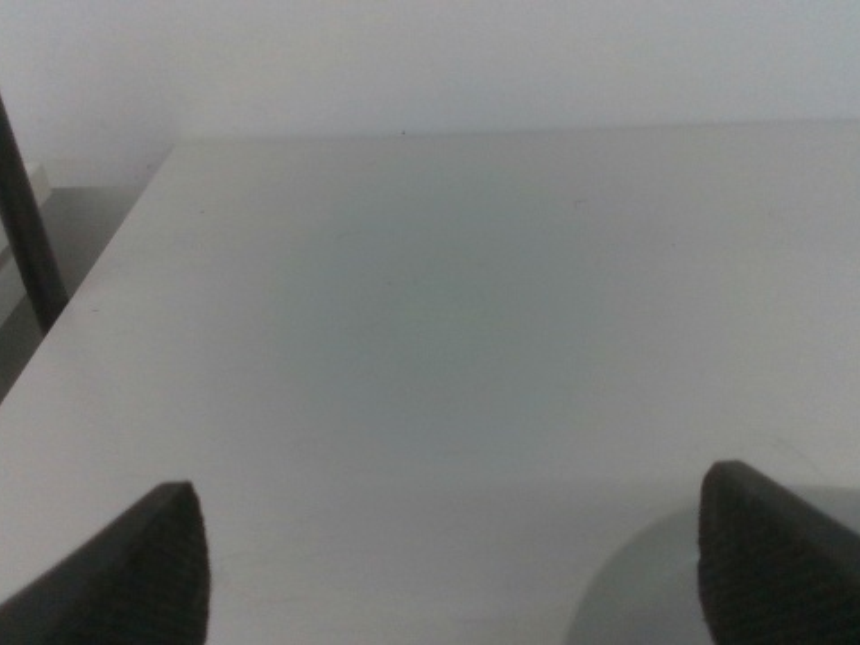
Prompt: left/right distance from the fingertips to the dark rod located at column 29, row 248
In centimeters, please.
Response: 21.7 centimeters to the left.

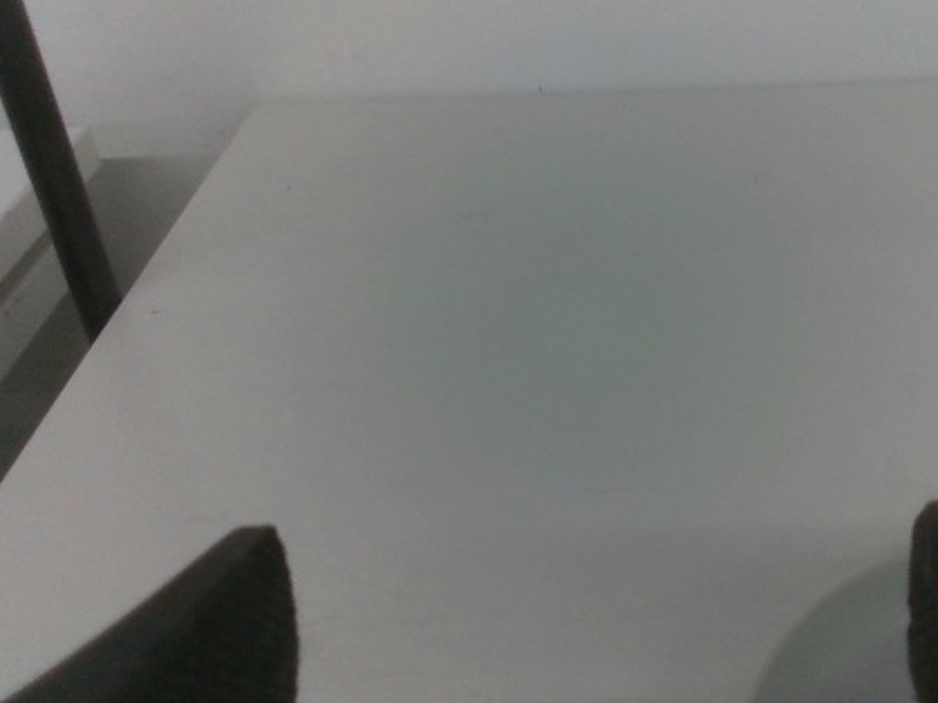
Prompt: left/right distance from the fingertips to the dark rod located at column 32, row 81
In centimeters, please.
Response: 21.5 centimeters to the left.

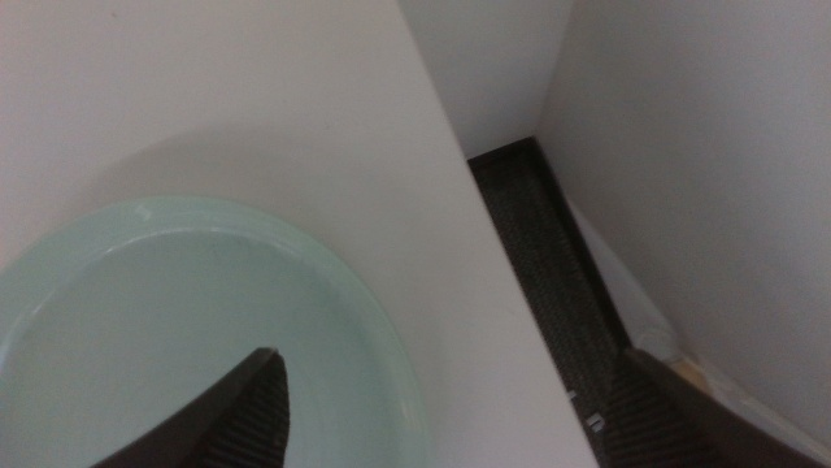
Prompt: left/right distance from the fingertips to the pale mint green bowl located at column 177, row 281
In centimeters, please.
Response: 10.0 centimeters to the left.

